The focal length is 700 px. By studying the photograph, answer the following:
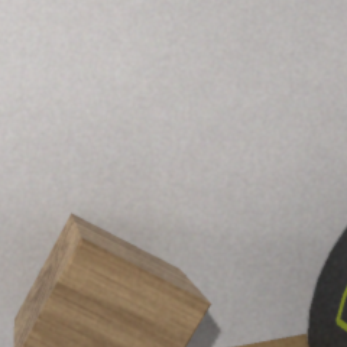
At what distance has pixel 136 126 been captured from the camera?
0.565 ft

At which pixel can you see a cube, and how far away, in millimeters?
[106, 320], 145 millimeters

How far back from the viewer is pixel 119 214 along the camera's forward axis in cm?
17.4

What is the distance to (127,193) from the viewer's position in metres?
0.174

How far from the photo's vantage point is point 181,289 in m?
0.147

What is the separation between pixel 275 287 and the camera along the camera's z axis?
0.184m
